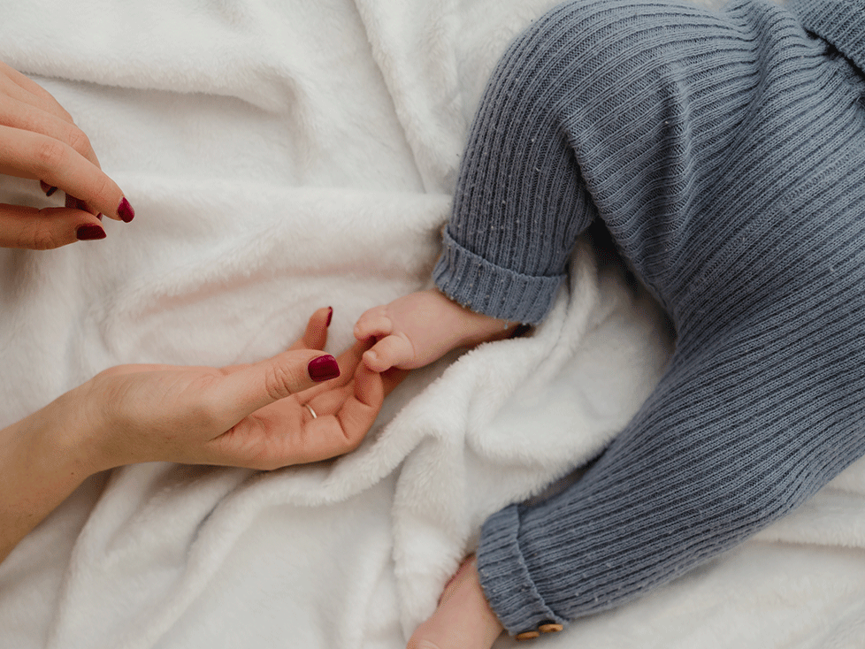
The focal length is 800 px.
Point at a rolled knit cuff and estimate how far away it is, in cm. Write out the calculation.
Pixel: (509, 576)
Opposite edges: (492, 515), (525, 630)
Size in pixels = √((525 - 492)² + (630 - 515)²) = 120 px
Real size ≈ 7.0 cm
Depth = focal length × real size / size in pixels = 800 × 7.0 / 120 = 46.7 cm
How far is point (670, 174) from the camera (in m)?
0.429
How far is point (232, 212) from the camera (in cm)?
47.6
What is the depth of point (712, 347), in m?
0.454
